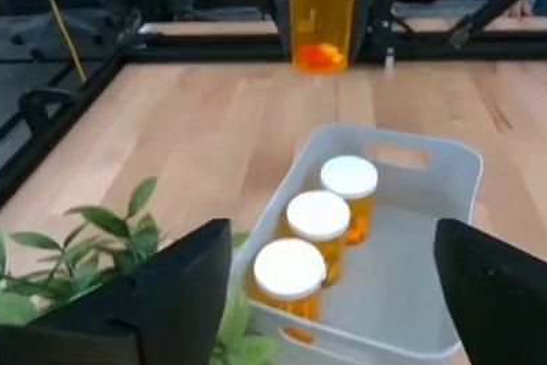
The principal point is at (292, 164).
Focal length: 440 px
Estimate where the pill bottle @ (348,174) is relative to the camera in 3D, returning x, y, z in mm with axes x right, y down, z forward.
Answer:
(42, 8, 338)
